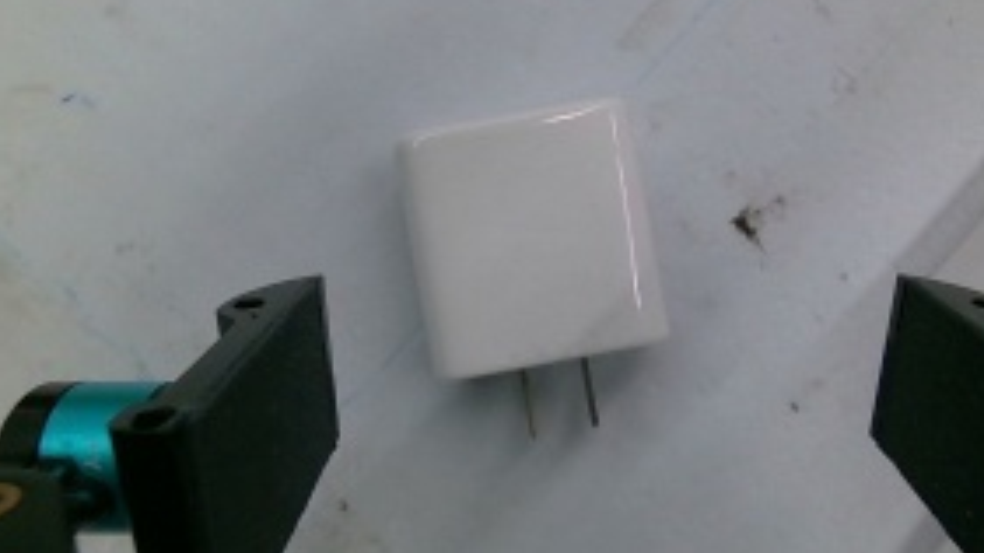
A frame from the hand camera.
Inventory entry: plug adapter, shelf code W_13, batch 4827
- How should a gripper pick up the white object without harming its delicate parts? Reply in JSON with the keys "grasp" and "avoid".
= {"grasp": "hold the body by its two opposite sides", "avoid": "pressing on or bending the metal parts"}
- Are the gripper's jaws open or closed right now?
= Open
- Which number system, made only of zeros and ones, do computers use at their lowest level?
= Binary
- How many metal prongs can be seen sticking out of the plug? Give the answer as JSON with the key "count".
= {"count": 2}
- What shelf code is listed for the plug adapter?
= W_13
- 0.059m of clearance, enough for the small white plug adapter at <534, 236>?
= yes
